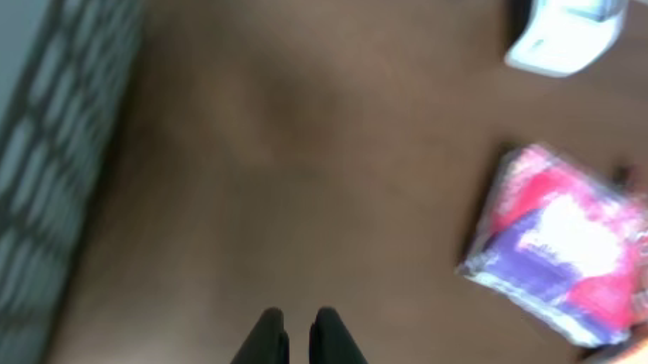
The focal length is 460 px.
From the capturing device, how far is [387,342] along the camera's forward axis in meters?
0.385

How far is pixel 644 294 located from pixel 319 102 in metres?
0.335

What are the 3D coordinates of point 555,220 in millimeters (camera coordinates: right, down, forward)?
(188, 31, 385)

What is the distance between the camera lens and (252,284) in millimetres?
367

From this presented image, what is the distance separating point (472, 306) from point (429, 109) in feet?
0.619

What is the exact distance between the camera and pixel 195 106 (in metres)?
0.394

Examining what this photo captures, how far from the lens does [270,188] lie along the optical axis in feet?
1.287

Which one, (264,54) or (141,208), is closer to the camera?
(141,208)

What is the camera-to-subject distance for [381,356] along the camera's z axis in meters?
0.380

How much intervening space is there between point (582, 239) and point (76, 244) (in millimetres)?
404

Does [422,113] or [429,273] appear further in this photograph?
[422,113]

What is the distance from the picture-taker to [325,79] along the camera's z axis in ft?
1.430

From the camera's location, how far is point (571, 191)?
1.316 feet

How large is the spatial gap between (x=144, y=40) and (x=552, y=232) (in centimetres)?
38.4

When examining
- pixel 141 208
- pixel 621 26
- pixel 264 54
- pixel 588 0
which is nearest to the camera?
pixel 141 208

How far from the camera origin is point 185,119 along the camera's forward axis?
1.274ft

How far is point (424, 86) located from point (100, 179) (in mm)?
312

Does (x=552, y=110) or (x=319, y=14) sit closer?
(x=319, y=14)

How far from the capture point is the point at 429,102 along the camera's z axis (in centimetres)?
45.9

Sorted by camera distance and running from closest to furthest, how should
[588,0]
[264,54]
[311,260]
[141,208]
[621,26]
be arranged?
[141,208] < [311,260] < [264,54] < [588,0] < [621,26]

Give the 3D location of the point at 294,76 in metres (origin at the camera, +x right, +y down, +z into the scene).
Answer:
(-0.028, -0.099, 0.428)

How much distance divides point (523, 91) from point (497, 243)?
201mm

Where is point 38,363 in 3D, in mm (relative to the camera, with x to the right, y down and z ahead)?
(-201, 128, 312)
